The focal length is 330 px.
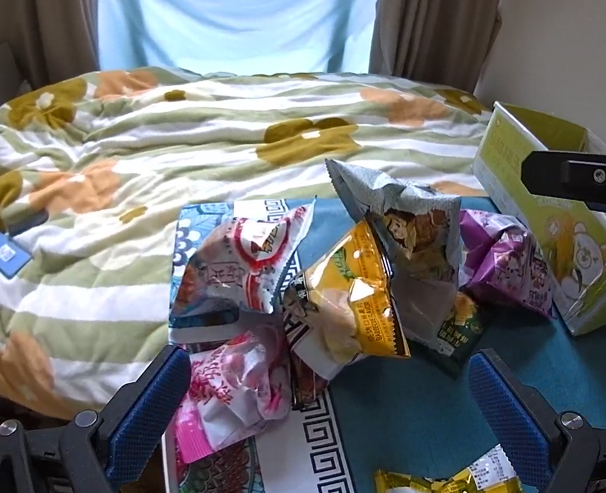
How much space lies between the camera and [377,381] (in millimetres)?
254

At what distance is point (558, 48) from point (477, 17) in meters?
0.457

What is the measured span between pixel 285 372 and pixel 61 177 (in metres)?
0.831

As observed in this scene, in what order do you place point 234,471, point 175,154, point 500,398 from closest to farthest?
point 500,398 < point 234,471 < point 175,154

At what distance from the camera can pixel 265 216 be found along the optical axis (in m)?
0.385

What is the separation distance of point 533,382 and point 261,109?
0.939 metres

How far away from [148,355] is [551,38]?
5.099 feet

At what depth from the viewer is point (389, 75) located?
1285 millimetres

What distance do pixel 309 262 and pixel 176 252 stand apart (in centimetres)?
14.4

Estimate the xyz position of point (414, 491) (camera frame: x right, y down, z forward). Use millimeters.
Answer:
(72, 165, 168)

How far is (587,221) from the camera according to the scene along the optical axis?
9.60 inches

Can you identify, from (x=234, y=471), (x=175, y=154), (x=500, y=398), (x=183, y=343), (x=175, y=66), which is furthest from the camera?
(x=175, y=66)

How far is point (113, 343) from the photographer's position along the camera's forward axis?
1.583 ft

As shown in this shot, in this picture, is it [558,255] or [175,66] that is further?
[175,66]

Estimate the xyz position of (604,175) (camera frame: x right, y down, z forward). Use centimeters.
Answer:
(9.2, -2.4, 6.8)

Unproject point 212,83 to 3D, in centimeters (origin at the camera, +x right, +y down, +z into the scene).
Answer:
(-32.5, -56.6, 102.3)

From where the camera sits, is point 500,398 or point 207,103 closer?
point 500,398

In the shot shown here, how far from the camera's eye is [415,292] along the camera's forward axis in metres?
0.275

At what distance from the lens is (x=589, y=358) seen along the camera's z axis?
0.842ft

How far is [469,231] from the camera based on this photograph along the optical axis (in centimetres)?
30.6

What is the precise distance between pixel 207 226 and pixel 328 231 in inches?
5.50

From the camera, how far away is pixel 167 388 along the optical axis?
0.098 metres
